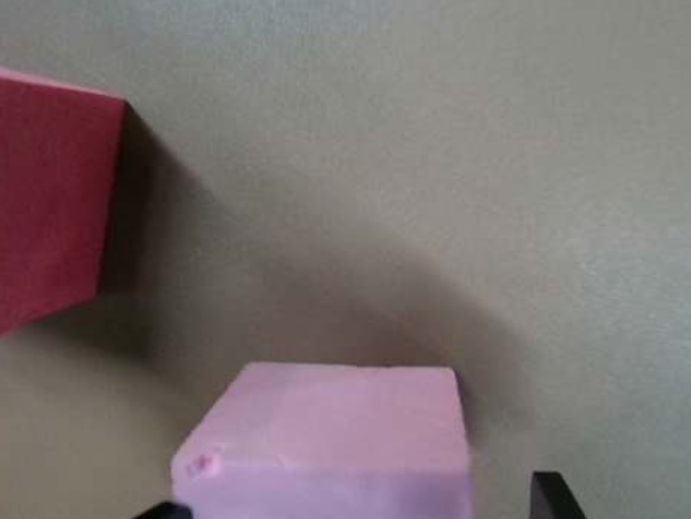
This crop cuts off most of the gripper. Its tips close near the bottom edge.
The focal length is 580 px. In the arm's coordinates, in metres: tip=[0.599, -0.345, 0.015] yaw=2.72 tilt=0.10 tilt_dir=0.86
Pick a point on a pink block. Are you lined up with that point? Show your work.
Pink block: pixel (14, 150)
Spot straight below the gripper: (360, 500)
Error right in the image ≈ -0.071 m
Error up in the image ≈ 0.097 m
Image right, in the arm's axes = (cos(yaw), sin(yaw)) = (cos(2.72), sin(2.72)) = (-0.912, 0.409)
Image up, in the arm's axes = (-sin(yaw), cos(yaw)) = (-0.409, -0.912)
Move = error right × image right + error up × image up = -0.071 × (-0.912, 0.409) + 0.097 × (-0.409, -0.912) = (0.025, -0.118) m
Goal = tip + move = (0.599, -0.345) + (0.025, -0.118) = (0.624, -0.463) m
Length of the move = √(0.025² + (-0.118)²) = 0.121 m
Lined up (within 0.02 m)? 0.121 ≥ 0.02, so no
